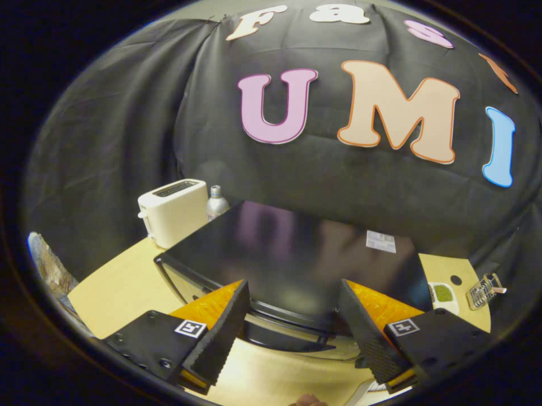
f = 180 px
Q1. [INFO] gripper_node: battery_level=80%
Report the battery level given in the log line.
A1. The battery level is 80%.

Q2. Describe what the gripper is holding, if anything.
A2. The gripper isn't holding anything.

Q3. How far from the spot at pixel (151, 199) is the black toaster oven at pixel (295, 254)? No need to be exact. Use a full sentence.
A3. The actual distance between the black toaster oven at pixel (295, 254) and the spot at pixel (151, 199) is close to 17 inches.

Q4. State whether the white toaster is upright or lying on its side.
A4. Upright

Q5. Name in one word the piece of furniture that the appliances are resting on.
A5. Table

